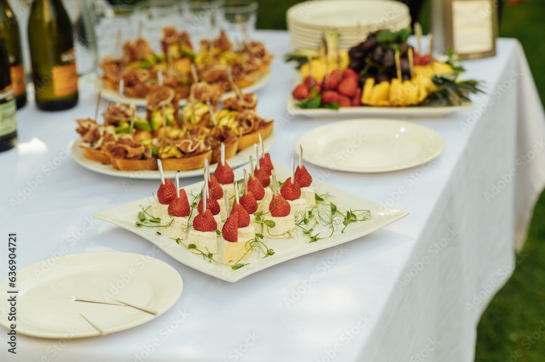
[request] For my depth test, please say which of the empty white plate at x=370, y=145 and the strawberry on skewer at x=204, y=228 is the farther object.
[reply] empty white plate
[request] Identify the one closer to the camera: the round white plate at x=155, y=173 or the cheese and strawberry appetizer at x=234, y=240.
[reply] cheese and strawberry appetizer
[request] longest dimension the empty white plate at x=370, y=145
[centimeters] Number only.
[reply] 23.4
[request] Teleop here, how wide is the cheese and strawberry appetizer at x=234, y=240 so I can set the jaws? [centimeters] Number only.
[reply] 4.1
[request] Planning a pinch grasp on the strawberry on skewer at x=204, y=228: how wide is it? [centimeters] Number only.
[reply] 3.2
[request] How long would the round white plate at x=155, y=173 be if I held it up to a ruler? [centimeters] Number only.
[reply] 29.1
